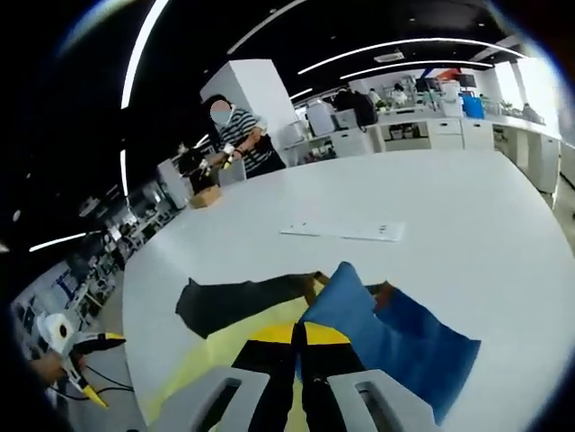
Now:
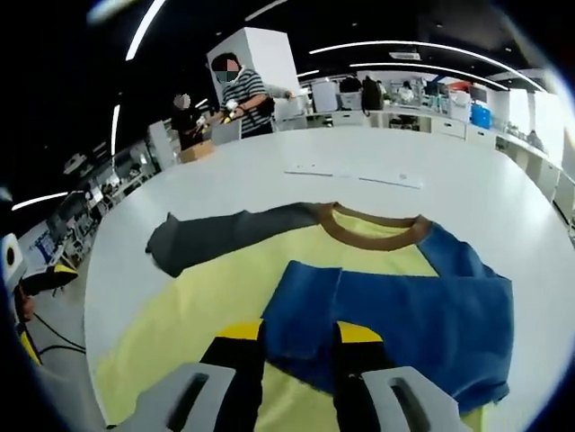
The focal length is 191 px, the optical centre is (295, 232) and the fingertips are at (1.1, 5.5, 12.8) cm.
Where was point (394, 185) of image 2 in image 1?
[374, 241]
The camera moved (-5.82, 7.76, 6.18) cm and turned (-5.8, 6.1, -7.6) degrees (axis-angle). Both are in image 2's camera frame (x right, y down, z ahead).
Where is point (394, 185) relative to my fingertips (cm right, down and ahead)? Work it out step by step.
In image 1: (374, 241)
Lens distortion: too large to triangulate
Depth ~ 28.2 cm
Right of the camera ~ 16.7 cm
Down from the camera ~ -7.9 cm
From the fingertips = (right, down, depth) - fingertips = (16.7, -7.9, 28.2) - (1.1, 5.5, 12.8) = (15.6, -13.4, 15.4) cm
Would the fingertips close on that exact spot? no
